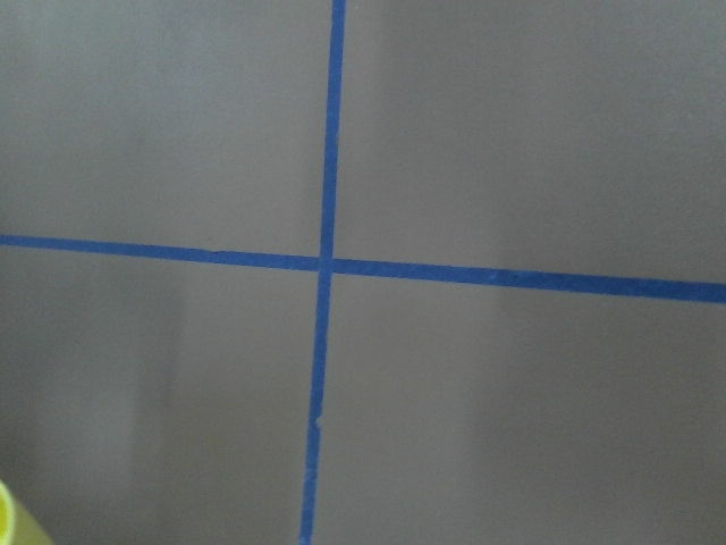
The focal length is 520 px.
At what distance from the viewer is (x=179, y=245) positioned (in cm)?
39.8

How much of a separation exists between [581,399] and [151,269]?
1.042ft

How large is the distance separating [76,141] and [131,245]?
0.114 m

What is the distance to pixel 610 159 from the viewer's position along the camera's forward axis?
278 millimetres

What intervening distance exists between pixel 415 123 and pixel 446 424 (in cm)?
18.3

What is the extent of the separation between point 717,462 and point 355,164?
25.6cm

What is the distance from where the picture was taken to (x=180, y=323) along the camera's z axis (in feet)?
1.295

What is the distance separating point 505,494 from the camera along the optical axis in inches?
11.58

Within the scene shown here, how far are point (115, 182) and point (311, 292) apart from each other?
0.205m

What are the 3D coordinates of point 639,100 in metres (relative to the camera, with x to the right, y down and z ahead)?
(0.145, -0.089, 0.274)

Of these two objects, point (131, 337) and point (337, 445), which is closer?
point (337, 445)

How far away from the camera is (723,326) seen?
255 millimetres

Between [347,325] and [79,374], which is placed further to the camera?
[79,374]

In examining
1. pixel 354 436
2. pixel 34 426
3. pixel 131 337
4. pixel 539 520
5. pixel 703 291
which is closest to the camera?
pixel 703 291

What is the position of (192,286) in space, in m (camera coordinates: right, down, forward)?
(-0.128, 0.012, 0.391)

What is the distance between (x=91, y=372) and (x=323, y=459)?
0.223 meters

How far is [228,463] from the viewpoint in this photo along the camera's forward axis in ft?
1.222

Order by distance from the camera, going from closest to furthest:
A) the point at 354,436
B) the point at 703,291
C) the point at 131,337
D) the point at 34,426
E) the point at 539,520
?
the point at 703,291, the point at 539,520, the point at 354,436, the point at 131,337, the point at 34,426

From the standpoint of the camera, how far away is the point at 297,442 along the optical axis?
13.77 inches

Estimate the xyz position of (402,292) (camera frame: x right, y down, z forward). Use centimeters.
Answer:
(2.4, 1.4, 32.4)

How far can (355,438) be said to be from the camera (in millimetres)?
332

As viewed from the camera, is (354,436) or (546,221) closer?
(546,221)

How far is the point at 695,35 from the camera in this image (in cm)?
26.4
